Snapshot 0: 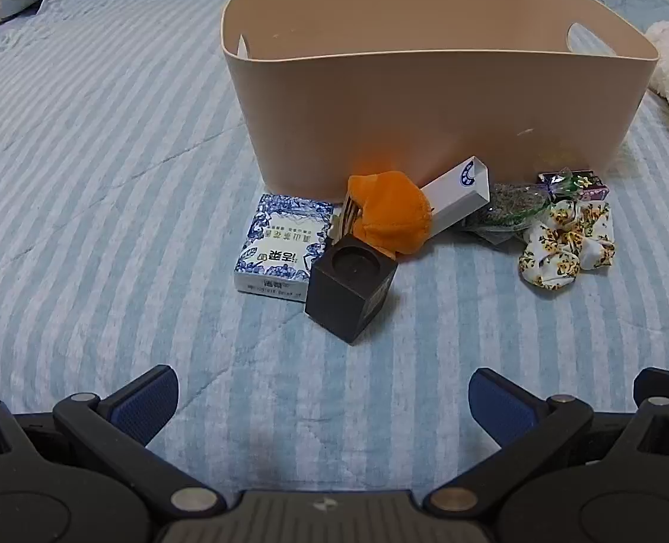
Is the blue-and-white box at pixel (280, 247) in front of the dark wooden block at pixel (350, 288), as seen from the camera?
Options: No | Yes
No

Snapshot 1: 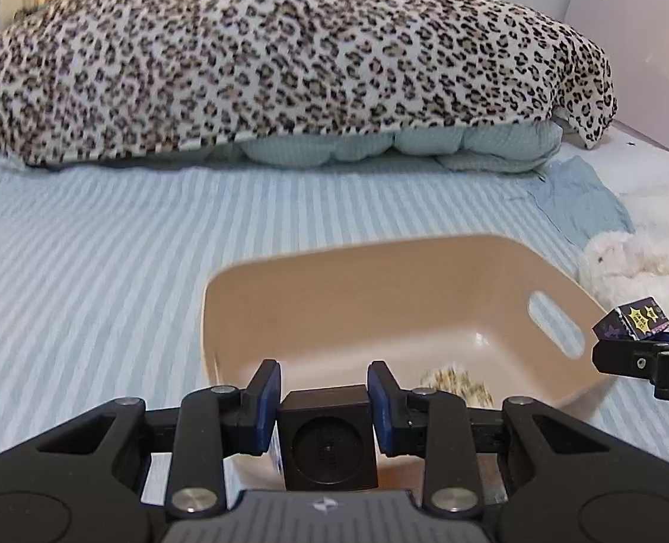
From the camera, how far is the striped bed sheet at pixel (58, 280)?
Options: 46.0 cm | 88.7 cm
46.0 cm

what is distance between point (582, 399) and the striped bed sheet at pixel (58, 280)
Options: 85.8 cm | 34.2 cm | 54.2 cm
54.2 cm

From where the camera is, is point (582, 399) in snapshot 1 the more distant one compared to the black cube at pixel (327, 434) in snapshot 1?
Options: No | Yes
Yes

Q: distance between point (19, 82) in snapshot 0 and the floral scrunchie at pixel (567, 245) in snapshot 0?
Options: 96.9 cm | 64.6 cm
64.6 cm

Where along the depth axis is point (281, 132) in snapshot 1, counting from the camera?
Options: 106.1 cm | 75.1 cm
75.1 cm

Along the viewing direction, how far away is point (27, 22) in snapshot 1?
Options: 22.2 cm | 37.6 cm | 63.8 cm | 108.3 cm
63.8 cm

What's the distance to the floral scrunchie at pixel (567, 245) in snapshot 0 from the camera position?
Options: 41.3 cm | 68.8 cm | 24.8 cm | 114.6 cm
24.8 cm

